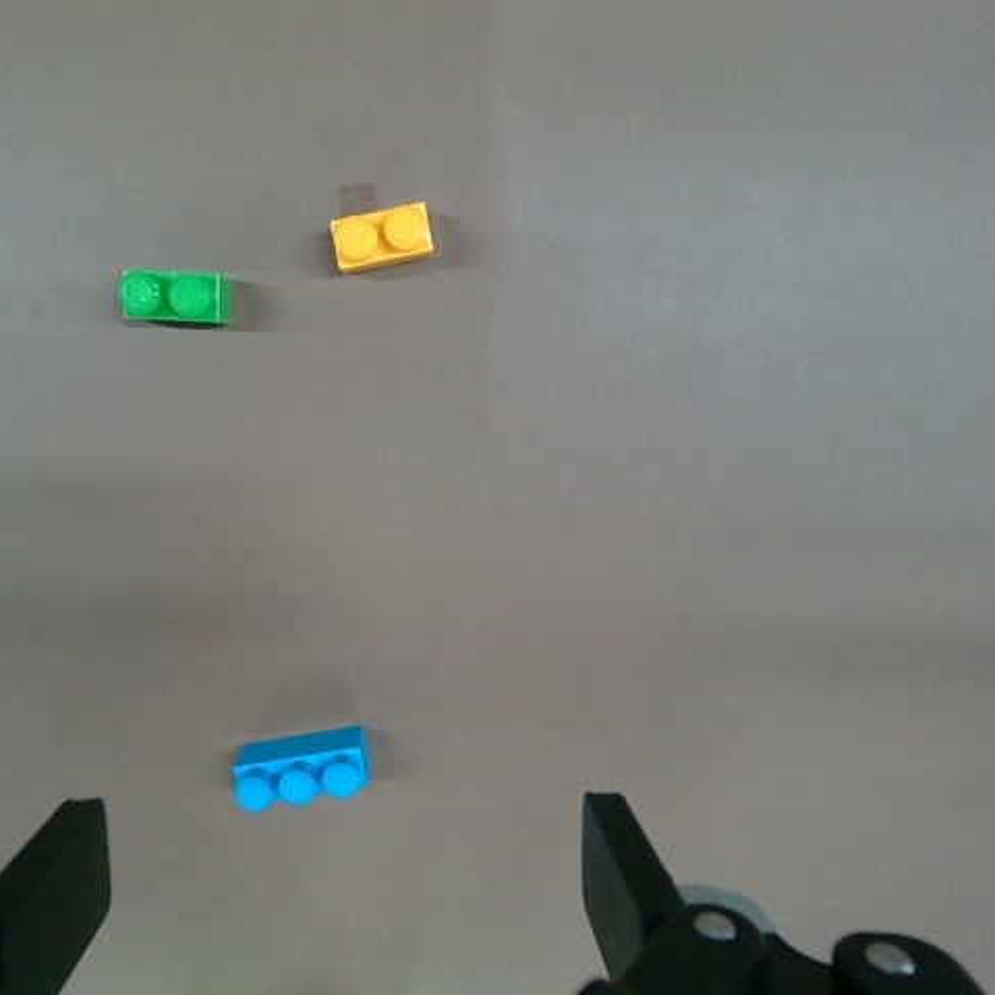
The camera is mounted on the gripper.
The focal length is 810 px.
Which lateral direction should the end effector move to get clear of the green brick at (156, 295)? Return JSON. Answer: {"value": "right"}
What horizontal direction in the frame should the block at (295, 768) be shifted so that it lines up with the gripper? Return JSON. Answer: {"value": "right"}
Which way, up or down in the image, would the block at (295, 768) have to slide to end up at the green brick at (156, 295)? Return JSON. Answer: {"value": "up"}
